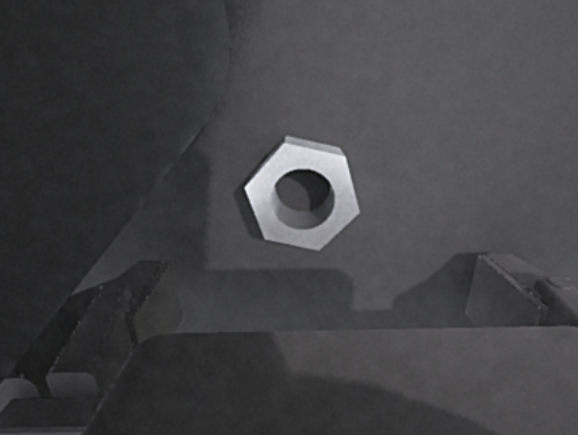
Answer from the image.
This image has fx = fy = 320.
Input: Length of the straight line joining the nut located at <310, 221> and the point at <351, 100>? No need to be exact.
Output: 0.03 m
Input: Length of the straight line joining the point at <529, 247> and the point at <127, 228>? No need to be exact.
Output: 0.12 m
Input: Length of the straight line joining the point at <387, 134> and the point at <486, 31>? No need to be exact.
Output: 0.03 m
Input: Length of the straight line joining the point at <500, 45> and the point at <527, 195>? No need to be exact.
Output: 0.04 m
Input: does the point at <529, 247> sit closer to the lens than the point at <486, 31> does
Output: No
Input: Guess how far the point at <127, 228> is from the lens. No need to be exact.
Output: 0.10 m
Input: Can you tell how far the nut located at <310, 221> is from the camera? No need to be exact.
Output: 0.09 m
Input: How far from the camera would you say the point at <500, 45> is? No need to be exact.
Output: 0.08 m
